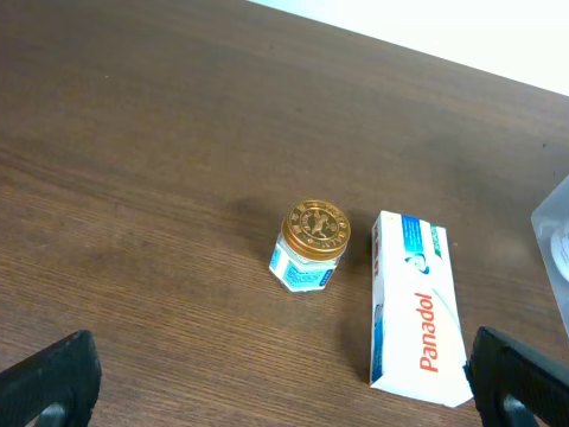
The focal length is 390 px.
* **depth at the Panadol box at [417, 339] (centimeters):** 21.7
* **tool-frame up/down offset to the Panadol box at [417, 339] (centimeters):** down by 8.7
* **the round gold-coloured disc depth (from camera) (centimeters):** 22.5
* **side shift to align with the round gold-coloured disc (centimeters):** right by 1.7
